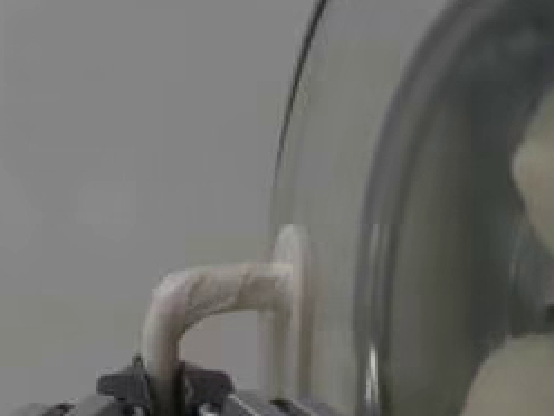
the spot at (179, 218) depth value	53.1 cm
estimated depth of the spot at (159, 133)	52.8 cm
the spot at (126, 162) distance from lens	52.1 cm
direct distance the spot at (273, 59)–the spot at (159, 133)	10.3 cm
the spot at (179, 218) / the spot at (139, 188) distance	3.6 cm
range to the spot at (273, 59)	55.9 cm
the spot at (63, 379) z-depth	50.4 cm
